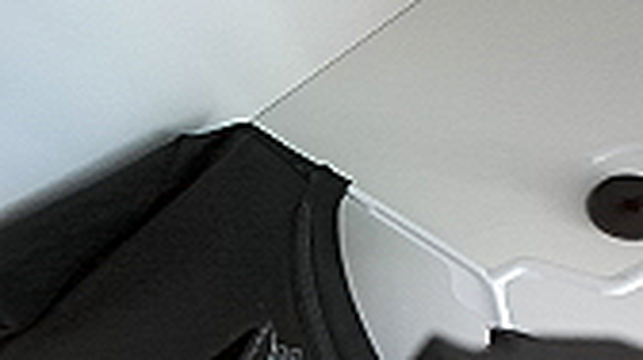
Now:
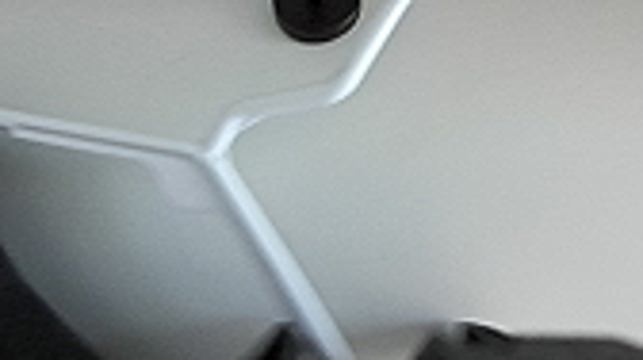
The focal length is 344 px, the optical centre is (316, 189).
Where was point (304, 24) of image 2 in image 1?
[613, 223]
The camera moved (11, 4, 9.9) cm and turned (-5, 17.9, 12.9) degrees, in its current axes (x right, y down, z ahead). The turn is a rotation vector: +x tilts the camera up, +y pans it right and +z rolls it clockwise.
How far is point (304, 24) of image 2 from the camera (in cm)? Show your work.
In image 1: (613, 223)
Lens distortion: small
Corrected for the turn = (613, 223) rotated by (5, -17.9, -12.9) degrees = (459, 145)
Disparity in x = 459 - 304 = 155 px
Pixels from centre = 459 - 316 = 143 px
Depth = (focal length · move right - pixels from centre · move ahead) / disparity = (344 · 11 - 143 · 9.9) / 155 = (3784 - 1415.7) / 155 = 2368.3 / 155 = 15.3 cm
